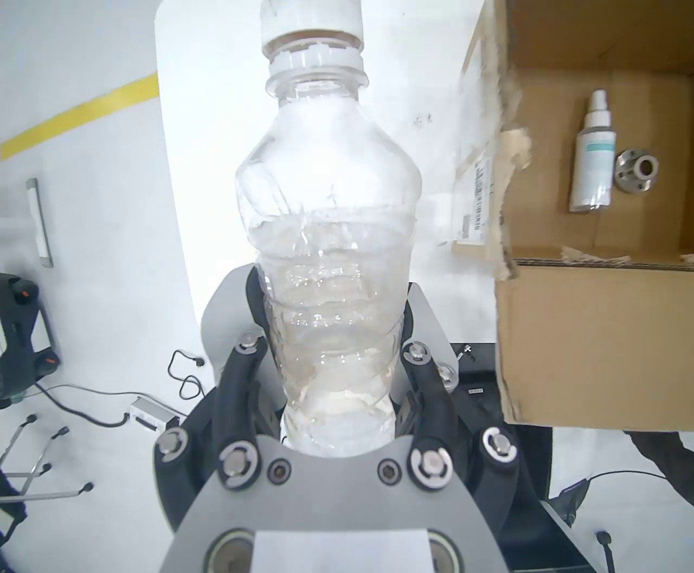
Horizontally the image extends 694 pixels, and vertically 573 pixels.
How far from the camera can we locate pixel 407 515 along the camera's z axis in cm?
5.0

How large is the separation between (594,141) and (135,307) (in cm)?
171.9

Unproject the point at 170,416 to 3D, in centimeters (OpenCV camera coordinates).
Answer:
(-90.8, 68.9, 136.0)

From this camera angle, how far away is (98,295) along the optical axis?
52.74 inches

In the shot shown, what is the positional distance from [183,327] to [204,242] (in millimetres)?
1012

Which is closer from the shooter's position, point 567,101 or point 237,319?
point 237,319

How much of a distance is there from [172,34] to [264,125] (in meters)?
0.232

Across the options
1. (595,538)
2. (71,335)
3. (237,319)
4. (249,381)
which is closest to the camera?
(249,381)

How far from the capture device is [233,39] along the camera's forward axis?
38.7 cm

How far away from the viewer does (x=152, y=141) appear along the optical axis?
1134 mm

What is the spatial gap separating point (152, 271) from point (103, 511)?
6.511 ft

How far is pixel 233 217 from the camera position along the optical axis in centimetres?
42.7

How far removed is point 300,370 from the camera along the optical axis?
0.320 ft

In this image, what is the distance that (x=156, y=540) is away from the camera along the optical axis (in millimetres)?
1676

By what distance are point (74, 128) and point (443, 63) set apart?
179.9 cm

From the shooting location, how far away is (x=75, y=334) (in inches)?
56.18

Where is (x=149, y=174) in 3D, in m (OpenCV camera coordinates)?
(-0.878, -0.536, 1.162)

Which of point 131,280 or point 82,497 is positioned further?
point 82,497

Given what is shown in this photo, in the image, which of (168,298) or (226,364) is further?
(168,298)

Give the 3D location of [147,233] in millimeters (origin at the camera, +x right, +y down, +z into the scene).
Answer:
(-920, -269, 1214)

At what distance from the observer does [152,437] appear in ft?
4.739

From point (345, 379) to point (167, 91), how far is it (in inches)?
22.17

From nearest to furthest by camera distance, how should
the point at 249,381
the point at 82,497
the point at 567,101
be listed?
the point at 249,381 → the point at 567,101 → the point at 82,497
